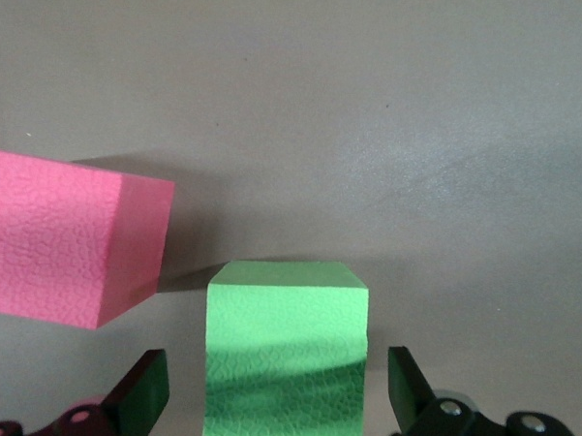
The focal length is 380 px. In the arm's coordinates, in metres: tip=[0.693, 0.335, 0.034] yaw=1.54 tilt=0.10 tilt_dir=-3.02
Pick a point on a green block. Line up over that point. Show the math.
Green block: at (285, 357)
Going straight down, the gripper lands at: (278, 353)
Offset right in the image ≈ 0.005 m
Offset up in the image ≈ 0.008 m
Image right, in the arm's axes = (cos(yaw), sin(yaw)) = (cos(1.54), sin(1.54)) = (0.031, 1.000)
Image up, in the arm's axes = (-sin(yaw), cos(yaw)) = (-1.000, 0.031)
Move = offset right × image right + offset up × image up = 0.005 × (0.031, 1.000) + 0.008 × (-1.000, 0.031) = (-0.008, 0.005) m
New position = tip + move = (0.693, 0.335) + (-0.008, 0.005) = (0.685, 0.340) m
Distance to move = √((-0.008)² + 0.005²) = 0.009 m
Lined up before the move (within 0.02 m)? 0.009 < 0.02, so yes
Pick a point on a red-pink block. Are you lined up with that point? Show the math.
Red-pink block: at (74, 240)
Going straight down, the gripper lands at: (278, 353)
Offset right in the image ≈ -0.074 m
Offset up in the image ≈ 0.053 m
Image right, in the arm's axes = (cos(yaw), sin(yaw)) = (cos(1.54), sin(1.54)) = (0.031, 1.000)
Image up, in the arm's axes = (-sin(yaw), cos(yaw)) = (-1.000, 0.031)
Move = offset right × image right + offset up × image up = -0.074 × (0.031, 1.000) + 0.053 × (-1.000, 0.031) = (-0.055, -0.072) m
New position = tip + move = (0.693, 0.335) + (-0.055, -0.072) = (0.638, 0.263) m
Distance to move = √((-0.055)² + (-0.072)²) = 0.091 m
Lined up (within 0.02 m)? 0.091 ≥ 0.02, so no
